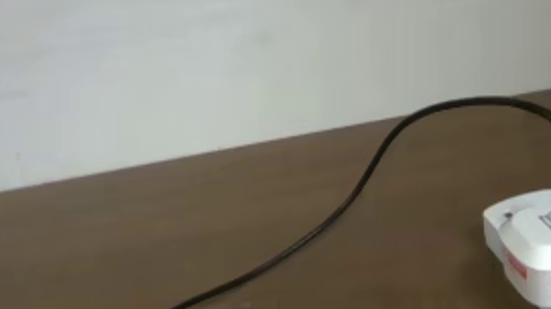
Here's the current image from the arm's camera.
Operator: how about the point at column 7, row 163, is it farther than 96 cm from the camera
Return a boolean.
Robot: false
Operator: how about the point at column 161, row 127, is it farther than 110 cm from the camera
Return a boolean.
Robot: false
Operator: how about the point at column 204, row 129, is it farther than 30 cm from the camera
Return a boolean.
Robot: true
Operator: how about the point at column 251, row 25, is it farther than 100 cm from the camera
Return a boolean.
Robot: false
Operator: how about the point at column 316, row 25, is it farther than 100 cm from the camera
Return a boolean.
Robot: false
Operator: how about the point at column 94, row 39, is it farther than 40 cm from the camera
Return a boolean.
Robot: true
